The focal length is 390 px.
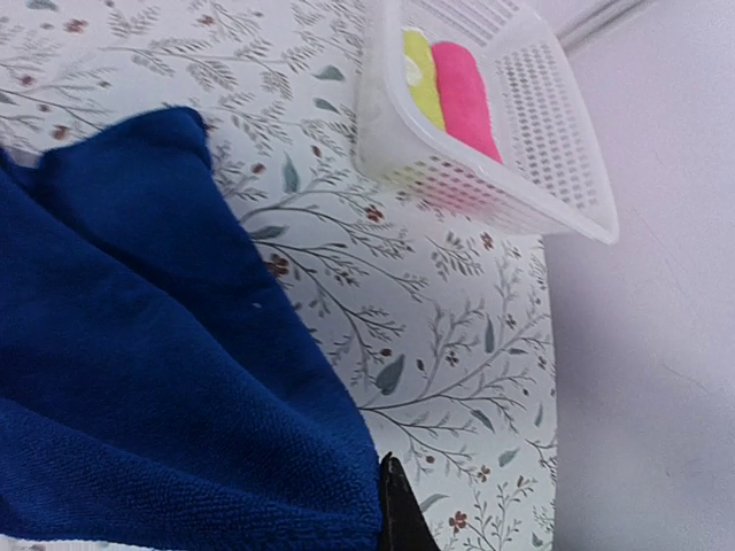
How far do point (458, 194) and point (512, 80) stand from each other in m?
0.260

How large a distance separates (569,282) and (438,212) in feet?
0.712

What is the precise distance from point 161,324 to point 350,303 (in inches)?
5.05

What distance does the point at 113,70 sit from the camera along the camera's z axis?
204 millimetres

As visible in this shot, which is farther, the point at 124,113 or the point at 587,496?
the point at 587,496

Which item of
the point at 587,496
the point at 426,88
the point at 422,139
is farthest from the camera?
the point at 587,496

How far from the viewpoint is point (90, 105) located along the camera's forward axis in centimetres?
19.1

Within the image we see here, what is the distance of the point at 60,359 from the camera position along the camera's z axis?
0.141 m

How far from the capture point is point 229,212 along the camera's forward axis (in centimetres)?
21.6

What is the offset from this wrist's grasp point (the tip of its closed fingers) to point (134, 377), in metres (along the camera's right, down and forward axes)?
(-0.107, -0.005, 0.057)

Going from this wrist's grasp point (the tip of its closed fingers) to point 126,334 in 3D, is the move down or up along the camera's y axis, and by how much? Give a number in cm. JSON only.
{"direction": "up", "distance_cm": 2.3}

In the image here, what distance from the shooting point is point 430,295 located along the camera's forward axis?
0.986 ft

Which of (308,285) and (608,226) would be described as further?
(608,226)

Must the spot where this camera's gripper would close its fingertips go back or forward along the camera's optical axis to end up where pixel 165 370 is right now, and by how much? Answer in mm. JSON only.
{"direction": "forward", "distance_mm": 57}

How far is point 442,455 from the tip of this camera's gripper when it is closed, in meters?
0.200

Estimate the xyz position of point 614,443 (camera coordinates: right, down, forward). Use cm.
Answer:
(26.2, 18.2, 33.3)

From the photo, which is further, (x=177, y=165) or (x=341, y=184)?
(x=341, y=184)

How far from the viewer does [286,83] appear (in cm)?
28.1

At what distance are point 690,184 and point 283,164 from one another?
408mm

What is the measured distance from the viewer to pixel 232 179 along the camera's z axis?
0.236 metres

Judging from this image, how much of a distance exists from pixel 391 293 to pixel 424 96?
0.146 m

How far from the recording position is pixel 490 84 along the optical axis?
44.5cm

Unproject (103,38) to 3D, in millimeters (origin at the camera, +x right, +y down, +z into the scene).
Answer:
(-193, -170, 203)

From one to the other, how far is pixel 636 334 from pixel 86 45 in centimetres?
55.9

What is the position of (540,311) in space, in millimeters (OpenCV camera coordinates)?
(177, 40, 379)

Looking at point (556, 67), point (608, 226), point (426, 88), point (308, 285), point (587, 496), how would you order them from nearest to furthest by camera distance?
point (308, 285), point (426, 88), point (608, 226), point (587, 496), point (556, 67)

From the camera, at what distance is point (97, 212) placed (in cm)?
17.6
